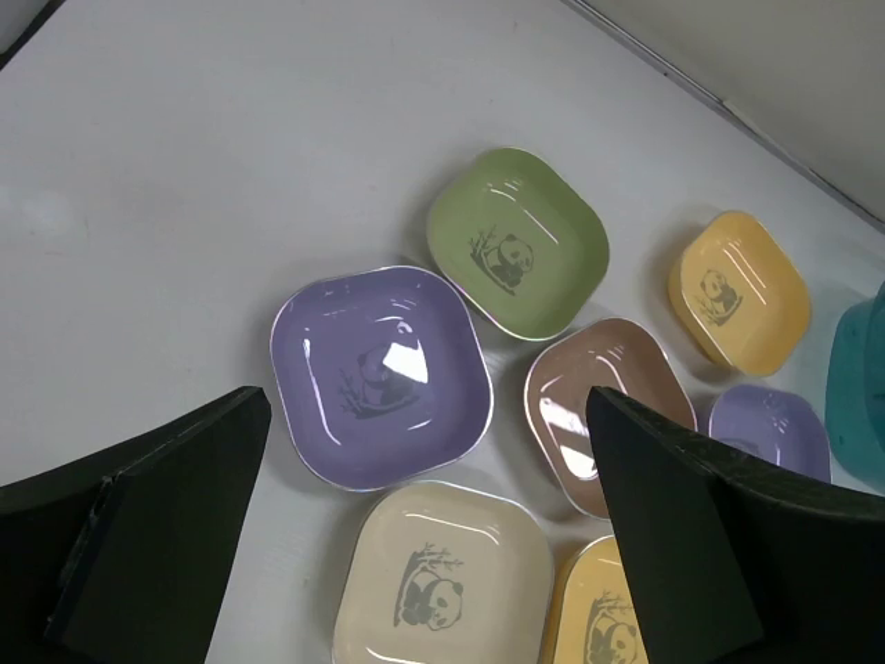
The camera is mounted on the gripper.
- If an object at the centre and the brown-pink plate near (613,353) were listed from right to left, would the brown-pink plate near (613,353) be listed after or before the centre object?
a: after b: before
- b
- To slide the brown-pink plate near (613,353) away from the centre of the photo, which side of it should you push on, right or left?
a: left b: right
- a
